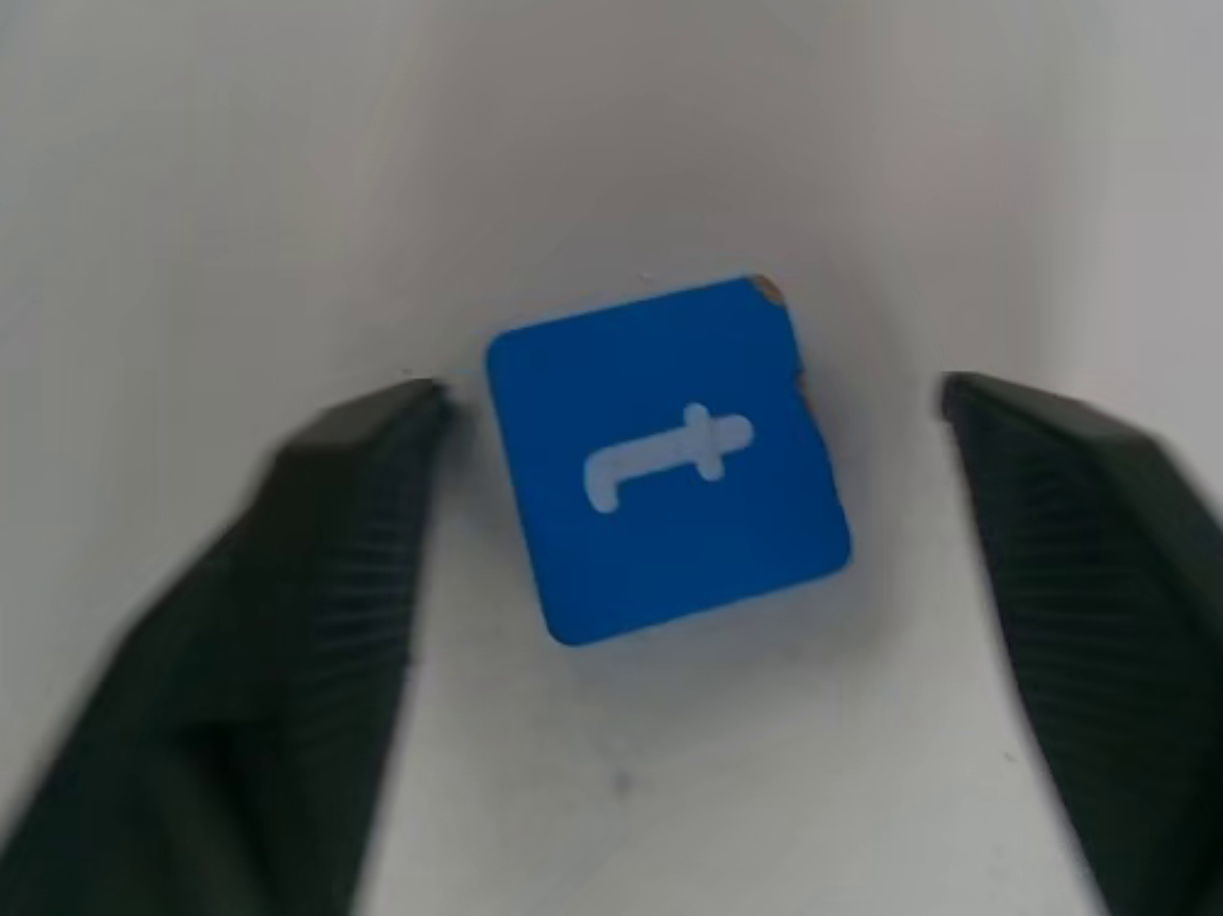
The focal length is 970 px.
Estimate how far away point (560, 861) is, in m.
0.094
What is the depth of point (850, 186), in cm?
11.6
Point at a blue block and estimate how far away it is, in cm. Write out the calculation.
Location: (670, 462)
Edges: (629, 304), (705, 610)
Size in the image = √((705 − 629)² + (610 − 304)²) = 315 px
Physical size ≈ 3.1 cm
Distance from the camera = focal length × physical size ÷ size in the image = 970 × 3.1 ÷ 315 = 9.5 cm
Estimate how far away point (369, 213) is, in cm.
10.9
